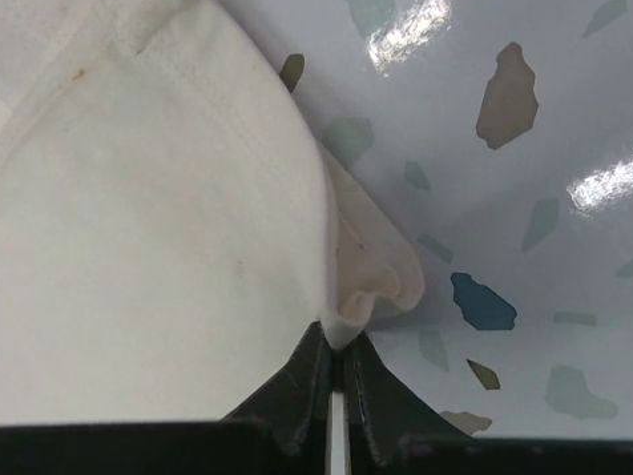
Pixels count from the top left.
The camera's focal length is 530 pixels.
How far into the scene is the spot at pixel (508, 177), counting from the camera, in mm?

125

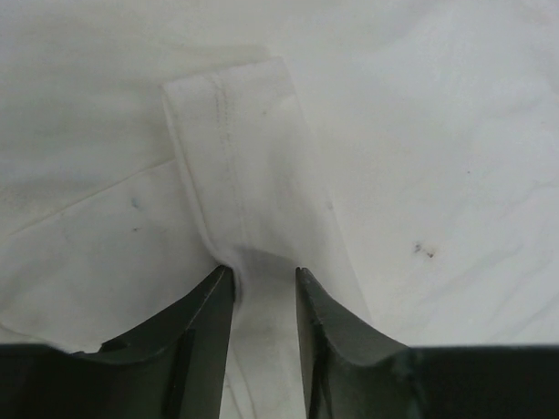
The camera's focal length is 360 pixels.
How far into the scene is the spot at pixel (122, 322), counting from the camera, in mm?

148

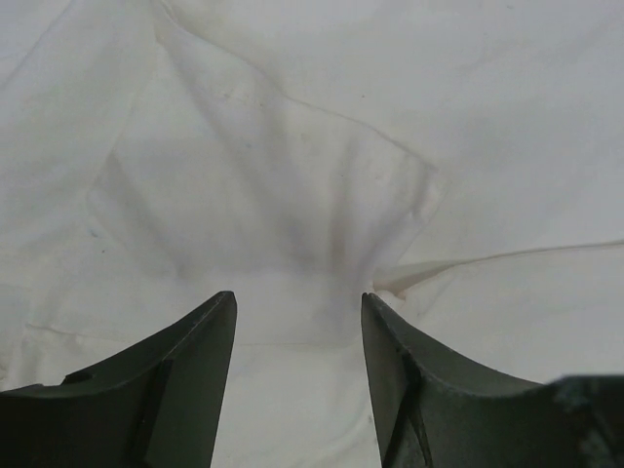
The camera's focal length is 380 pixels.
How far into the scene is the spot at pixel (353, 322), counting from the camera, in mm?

229

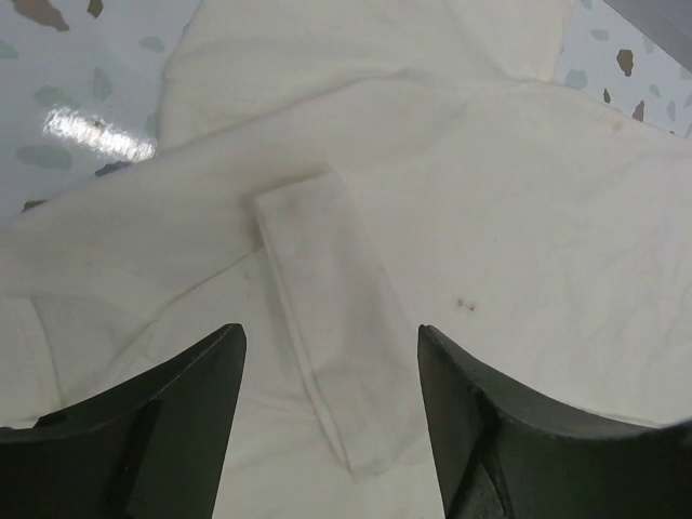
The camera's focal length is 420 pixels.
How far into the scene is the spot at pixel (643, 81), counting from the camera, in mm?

303

